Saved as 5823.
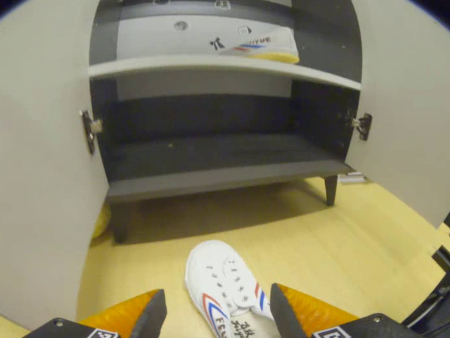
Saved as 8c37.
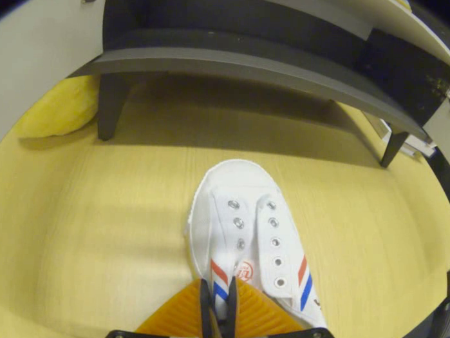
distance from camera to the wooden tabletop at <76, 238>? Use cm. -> 15.2 cm
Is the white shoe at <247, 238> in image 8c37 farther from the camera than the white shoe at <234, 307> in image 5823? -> no
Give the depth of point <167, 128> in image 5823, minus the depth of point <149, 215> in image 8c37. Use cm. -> 32.6 cm
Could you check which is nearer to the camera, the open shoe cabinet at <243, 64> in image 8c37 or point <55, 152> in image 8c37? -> the open shoe cabinet at <243, 64> in image 8c37
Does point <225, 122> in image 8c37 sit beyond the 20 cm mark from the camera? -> yes
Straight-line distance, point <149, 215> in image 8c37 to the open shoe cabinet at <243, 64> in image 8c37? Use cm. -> 18.0 cm
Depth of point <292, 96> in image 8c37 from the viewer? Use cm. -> 41.9 cm
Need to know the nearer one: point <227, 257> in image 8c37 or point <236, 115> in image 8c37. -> point <227, 257> in image 8c37
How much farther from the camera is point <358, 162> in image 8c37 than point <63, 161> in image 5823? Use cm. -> 15.0 cm
